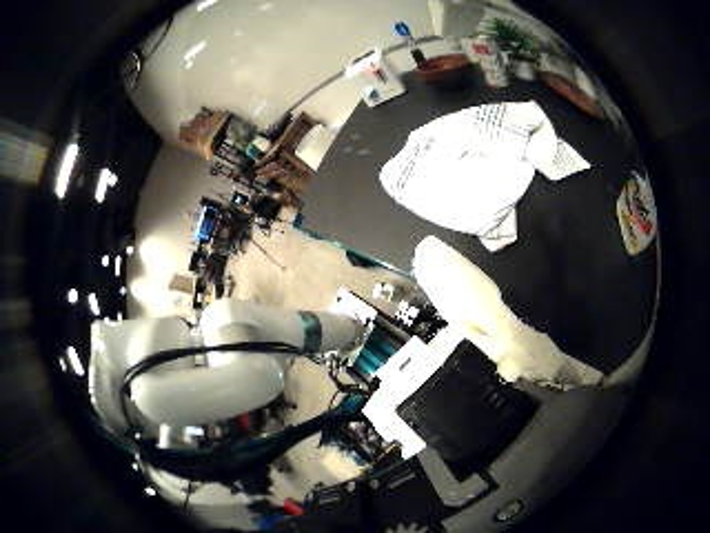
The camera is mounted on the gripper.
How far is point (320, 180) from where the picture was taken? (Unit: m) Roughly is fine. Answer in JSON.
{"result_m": 0.57}
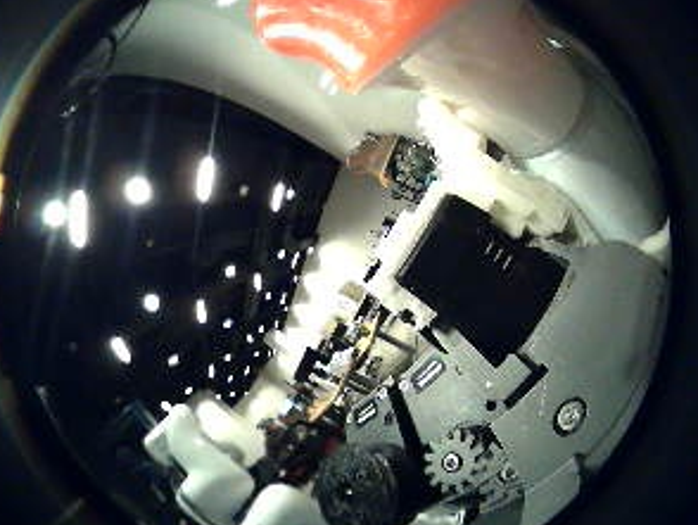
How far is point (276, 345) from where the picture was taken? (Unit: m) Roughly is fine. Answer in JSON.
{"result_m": 6.76}
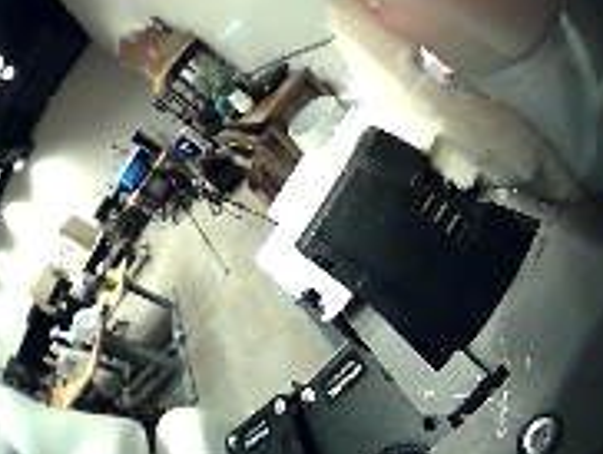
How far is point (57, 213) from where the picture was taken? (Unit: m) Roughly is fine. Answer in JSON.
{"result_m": 3.77}
